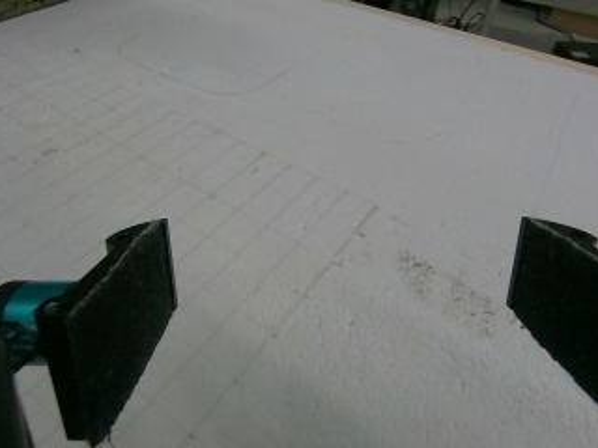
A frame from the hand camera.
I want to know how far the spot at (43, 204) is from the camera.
21.5 cm
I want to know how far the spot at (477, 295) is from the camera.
18.6 cm
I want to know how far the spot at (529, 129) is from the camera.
28.3 cm
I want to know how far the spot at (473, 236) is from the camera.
21.2 cm
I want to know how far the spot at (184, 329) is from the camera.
16.9 cm
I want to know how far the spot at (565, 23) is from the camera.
206.0 cm
